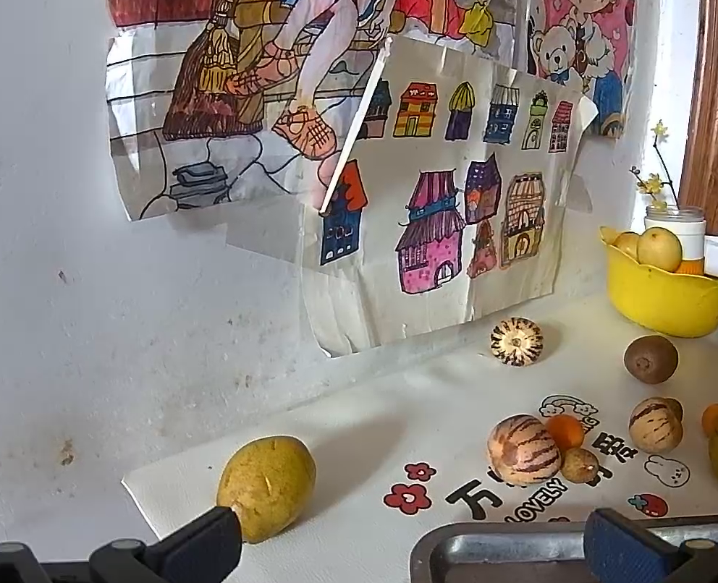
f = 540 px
[request] How far apart, point to point, are pixel (520, 251) and pixel (448, 139), in cm?
[reply] ~18.1 centimetres
[request] Range to pixel (598, 539), in cm?
[reply] ~11.3 centimetres
[request] What's the depth of pixel (274, 176) in this frame, in cm?
[reply] ~37.4 centimetres
[request] Is pixel (635, 562) out past 20 centimetres from the camera?
[reply] no
[request] Depth check: which is nearer the camera, pixel (370, 184) or pixel (660, 35)?
[reply] pixel (370, 184)
[request] What depth would a depth sensor at the camera report for pixel (520, 251), in cm?
[reply] ~57.4 centimetres
[request] Between pixel (370, 184) and pixel (274, 176), how far is it, in cm?
[reply] ~8.4 centimetres
